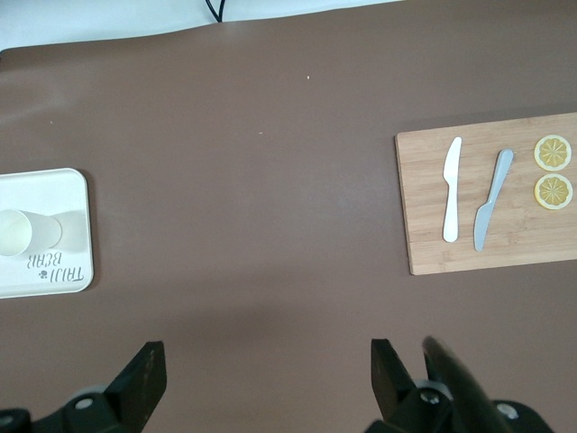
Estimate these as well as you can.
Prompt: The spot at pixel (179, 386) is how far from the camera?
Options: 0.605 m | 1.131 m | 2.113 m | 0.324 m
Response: 0.605 m

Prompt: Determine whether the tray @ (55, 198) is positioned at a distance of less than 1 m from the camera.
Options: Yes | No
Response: Yes

